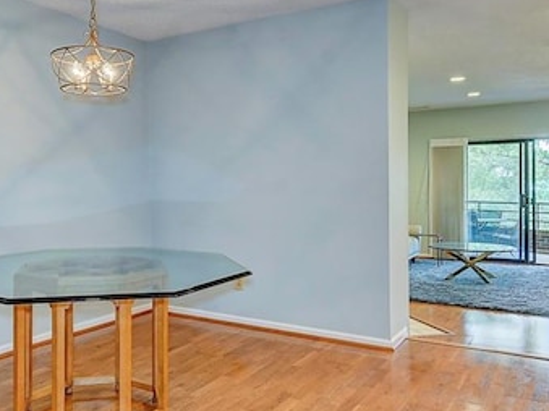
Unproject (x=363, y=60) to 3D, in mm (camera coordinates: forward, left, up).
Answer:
(3916, -620, 1032)

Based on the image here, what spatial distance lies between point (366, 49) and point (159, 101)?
1.96 m

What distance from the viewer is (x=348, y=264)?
4043 millimetres

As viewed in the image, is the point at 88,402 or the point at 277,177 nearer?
the point at 88,402

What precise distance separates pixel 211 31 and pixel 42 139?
1704 millimetres

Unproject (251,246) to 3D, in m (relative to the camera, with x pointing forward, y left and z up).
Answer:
(4.48, 0.20, -0.34)

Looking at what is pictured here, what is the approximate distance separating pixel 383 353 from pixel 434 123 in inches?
242

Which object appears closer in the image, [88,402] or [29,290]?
[29,290]

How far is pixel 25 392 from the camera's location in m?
2.50

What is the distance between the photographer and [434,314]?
5.10m

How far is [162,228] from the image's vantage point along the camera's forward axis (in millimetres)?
4918

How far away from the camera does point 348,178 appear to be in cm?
402

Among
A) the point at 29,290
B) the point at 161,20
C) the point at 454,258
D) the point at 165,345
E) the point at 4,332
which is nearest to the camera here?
the point at 29,290

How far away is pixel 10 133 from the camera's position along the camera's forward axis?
3.58 meters

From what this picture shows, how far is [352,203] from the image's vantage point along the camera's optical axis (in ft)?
13.2

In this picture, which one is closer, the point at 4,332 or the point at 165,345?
the point at 165,345

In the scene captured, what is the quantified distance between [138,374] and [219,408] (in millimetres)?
743

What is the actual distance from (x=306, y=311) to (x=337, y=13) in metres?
2.24

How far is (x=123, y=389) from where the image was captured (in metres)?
2.42

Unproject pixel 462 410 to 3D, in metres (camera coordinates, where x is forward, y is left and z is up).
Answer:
(2.98, -0.96, -1.05)

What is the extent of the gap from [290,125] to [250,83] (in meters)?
0.52

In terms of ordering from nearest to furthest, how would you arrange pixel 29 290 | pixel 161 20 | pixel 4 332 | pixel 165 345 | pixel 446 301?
pixel 29 290, pixel 165 345, pixel 4 332, pixel 161 20, pixel 446 301

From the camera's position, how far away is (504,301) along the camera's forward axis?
5.64 metres
